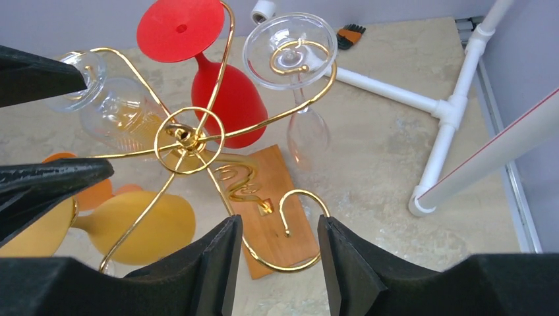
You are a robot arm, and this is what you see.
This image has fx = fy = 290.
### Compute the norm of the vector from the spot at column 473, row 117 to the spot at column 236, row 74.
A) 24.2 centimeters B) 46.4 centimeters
B

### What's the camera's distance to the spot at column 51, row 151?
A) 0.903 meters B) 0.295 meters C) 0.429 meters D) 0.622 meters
D

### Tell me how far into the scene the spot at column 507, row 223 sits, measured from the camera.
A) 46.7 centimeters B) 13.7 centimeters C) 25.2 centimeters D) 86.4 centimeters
A

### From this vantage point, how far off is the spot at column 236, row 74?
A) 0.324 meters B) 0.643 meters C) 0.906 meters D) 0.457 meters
A

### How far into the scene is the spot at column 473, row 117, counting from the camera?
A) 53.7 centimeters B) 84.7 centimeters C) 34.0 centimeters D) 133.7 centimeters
A

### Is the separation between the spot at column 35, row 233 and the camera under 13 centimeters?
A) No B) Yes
A

